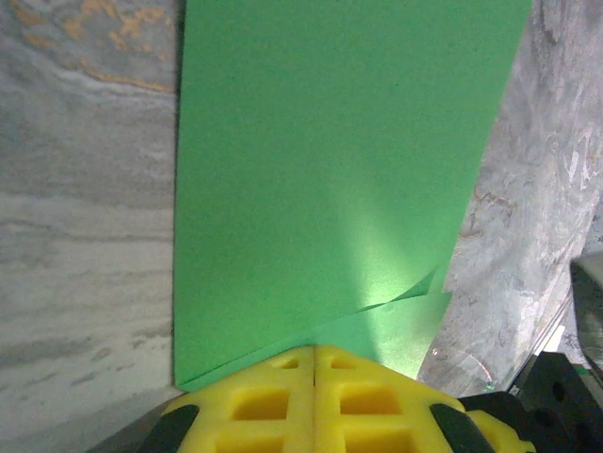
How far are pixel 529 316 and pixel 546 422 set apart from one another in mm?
228

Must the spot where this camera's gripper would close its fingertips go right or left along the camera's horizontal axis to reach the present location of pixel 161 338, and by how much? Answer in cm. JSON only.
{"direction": "left", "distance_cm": 2.5}

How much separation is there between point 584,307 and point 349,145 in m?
0.09

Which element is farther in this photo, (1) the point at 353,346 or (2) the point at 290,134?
(1) the point at 353,346

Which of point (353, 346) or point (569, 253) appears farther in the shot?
point (569, 253)

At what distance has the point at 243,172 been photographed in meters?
0.06

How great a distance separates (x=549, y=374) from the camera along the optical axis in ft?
0.45

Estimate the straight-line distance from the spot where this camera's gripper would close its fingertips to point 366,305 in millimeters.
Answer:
25

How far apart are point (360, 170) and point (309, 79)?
0.03 metres

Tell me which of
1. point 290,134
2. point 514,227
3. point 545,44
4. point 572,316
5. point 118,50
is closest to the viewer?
point 118,50

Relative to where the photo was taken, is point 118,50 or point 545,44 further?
point 545,44

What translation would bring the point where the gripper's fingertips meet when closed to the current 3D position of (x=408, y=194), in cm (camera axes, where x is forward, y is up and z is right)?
(1.3, 4.4, 2.8)

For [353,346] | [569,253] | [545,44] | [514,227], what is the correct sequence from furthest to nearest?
[569,253] → [514,227] → [545,44] → [353,346]

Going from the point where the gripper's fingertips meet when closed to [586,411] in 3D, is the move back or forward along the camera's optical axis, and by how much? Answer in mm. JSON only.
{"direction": "forward", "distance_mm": 28}

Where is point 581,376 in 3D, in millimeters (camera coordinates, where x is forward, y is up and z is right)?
(132, -54, 100)

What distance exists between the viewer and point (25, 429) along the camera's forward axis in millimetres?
50

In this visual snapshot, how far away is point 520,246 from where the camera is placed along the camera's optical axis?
225 millimetres

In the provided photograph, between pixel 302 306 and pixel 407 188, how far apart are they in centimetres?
4.5

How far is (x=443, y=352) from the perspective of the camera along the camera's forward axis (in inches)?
6.80

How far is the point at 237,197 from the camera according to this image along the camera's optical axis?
0.209 feet

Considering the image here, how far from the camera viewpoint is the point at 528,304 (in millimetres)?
299

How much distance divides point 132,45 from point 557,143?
9.69 inches

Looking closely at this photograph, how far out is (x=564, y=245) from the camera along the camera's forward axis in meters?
0.36

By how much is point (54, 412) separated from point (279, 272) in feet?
0.14

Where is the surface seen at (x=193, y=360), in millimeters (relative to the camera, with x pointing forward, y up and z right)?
(67, -24, -20)

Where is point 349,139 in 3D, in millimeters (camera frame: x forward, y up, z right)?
(80, 19, 9)

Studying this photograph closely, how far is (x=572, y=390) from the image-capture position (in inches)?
5.00
